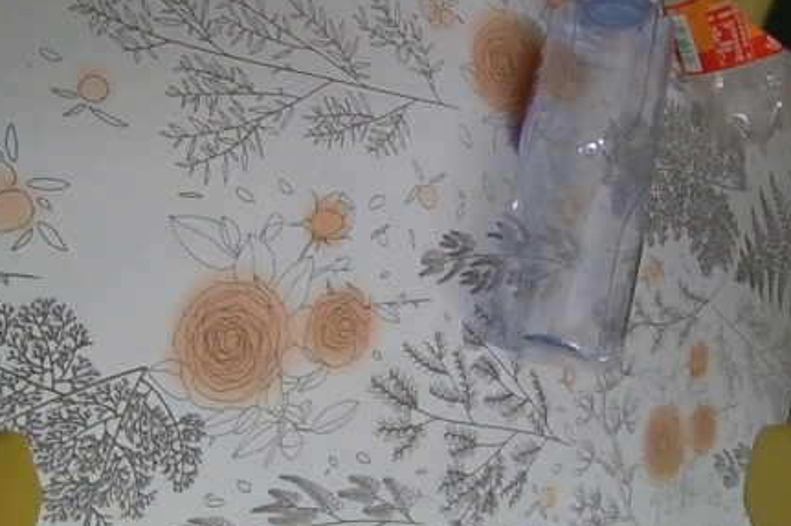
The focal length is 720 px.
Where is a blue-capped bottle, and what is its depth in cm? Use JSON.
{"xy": [573, 226], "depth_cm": 27.9}
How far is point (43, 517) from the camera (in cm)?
19.2
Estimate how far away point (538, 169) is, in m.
0.291
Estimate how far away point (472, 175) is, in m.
0.302
